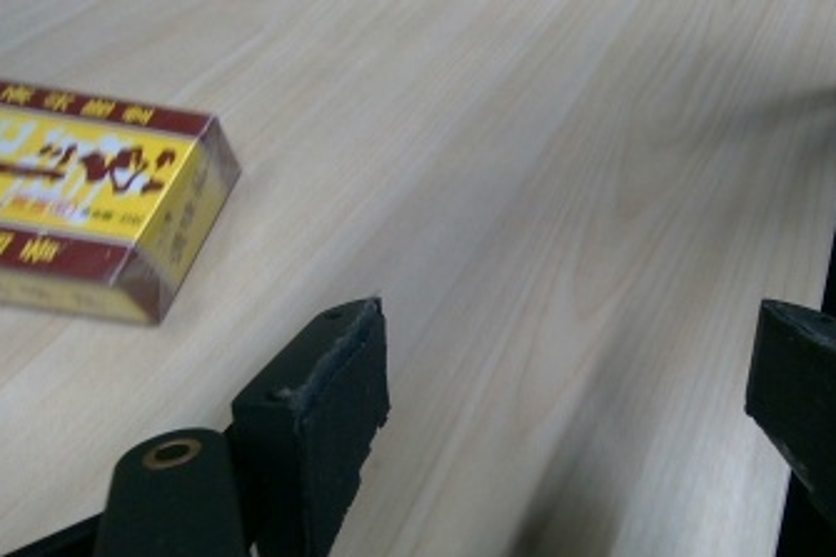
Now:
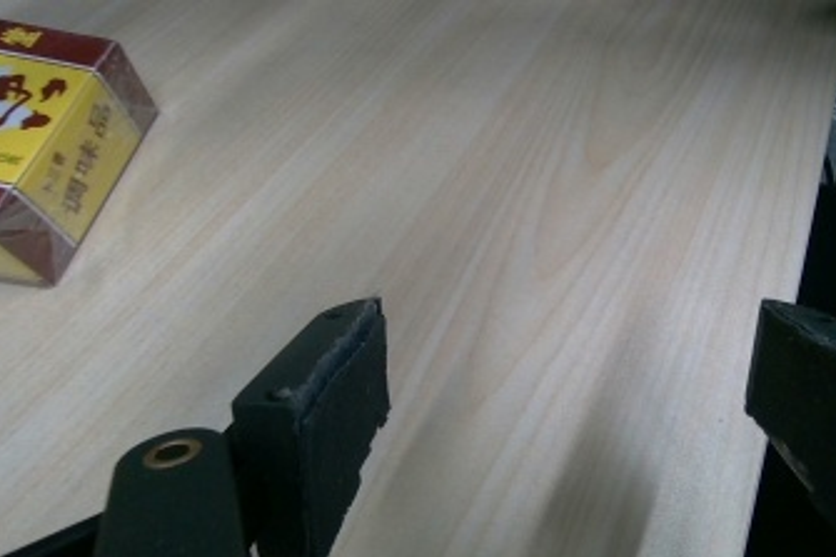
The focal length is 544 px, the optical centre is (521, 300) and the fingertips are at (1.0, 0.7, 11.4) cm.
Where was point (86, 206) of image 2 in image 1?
[184, 256]
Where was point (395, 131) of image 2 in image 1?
[446, 185]
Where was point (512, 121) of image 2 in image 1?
[551, 174]
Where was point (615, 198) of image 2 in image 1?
[645, 244]
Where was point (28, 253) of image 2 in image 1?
[143, 298]
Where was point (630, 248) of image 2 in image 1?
[660, 288]
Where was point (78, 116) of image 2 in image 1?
[184, 180]
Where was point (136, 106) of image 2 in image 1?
[225, 168]
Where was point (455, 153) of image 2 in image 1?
[500, 204]
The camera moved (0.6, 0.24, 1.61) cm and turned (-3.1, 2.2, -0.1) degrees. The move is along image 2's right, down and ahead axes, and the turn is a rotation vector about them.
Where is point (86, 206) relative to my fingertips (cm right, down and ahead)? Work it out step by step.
Same point in image 1: (184, 256)
Lens distortion: small
Corrected for the turn = (184, 256) rotated by (3.1, -2.2, 0.1) degrees = (152, 224)
Shift in x = 152 - 86 = 66 px
Pixels from centre = 152 - 521 = -369 px
Depth = (focal length * move right - pixels from centre * move ahead) / shift = (544 * 0.6 - (-369) * 1.61) / 66 = (326.4 - (-594.09)) / 66 = 920.49 / 66 = 13.9 cm
Right of the camera: about -11.3 cm
Down from the camera: about -2.4 cm
Offset = (right, down, depth) - fingertips = (-11.3, -2.4, 13.9) - (1.0, 0.7, 11.4) = (-12.3, -3.1, 2.5) cm
Is that point where the fingertips would close? no
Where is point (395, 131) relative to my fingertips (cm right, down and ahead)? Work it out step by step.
Same point in image 1: (446, 185)
Lens distortion: small
Corrected for the turn = (446, 185) rotated by (3.1, -2.2, 0.1) degrees = (424, 153)
Shift in x = 424 - 395 = 29 px
Pixels from centre = 424 - 521 = -97 px
Depth = (focal length * move right - pixels from centre * move ahead) / shift = (544 * 0.6 - (-97) * 1.61) / 29 = (326.4 - (-156.17)) / 29 = 482.57 / 29 = 16.6 cm
Right of the camera = (x - centre x) * depth / focal length = (395 - 521) * 16.6 / 544 = -3.8 cm
Down from the camera = (y - centre y) * depth / focal length = (131 - 300) * 16.6 / 544 = -5.2 cm
Offset = (right, down, depth) - fingertips = (-3.8, -5.2, 16.6) - (1.0, 0.7, 11.4) = (-4.8, -5.9, 5.2) cm
Is that point where the fingertips would close? no
